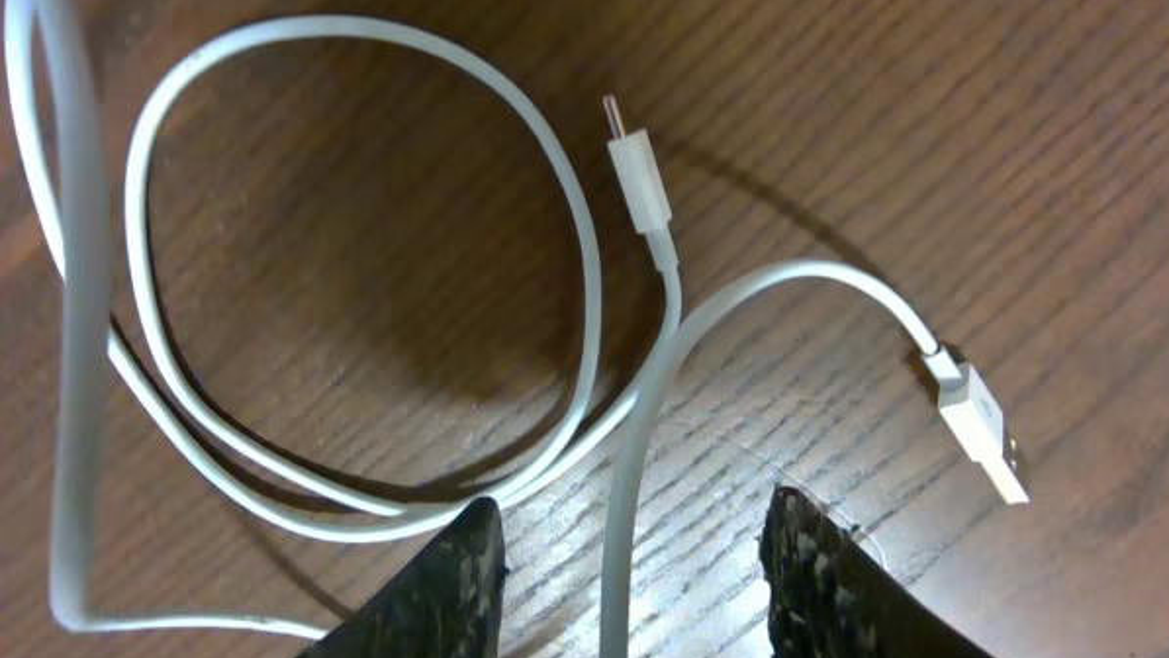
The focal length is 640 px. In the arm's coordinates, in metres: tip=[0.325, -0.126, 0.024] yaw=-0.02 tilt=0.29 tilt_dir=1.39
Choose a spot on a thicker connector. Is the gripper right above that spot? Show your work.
Thicker connector: pixel (972, 416)
Spot straight below the gripper: (613, 477)
Offset right in the image ≈ 0.070 m
Offset up in the image ≈ 0.014 m
Image right, in the arm's axes = (cos(yaw), sin(yaw)) = (cos(-0.02), sin(-0.02)) = (1.000, -0.020)
Image up, in the arm's axes = (-sin(yaw), cos(yaw)) = (0.020, 1.000)
Move = offset right * image right + offset up * image up = 0.070 * (1.000, -0.020) + 0.014 * (0.020, 1.000) = (0.070, 0.013) m
Target = tip + move = (0.325, -0.126) + (0.070, 0.013) = (0.395, -0.113) m
Distance to move = sqrt(0.070^2 + 0.013^2) = 0.071 m
Lined up (within 0.02 m)? 0.071 >= 0.02, so no
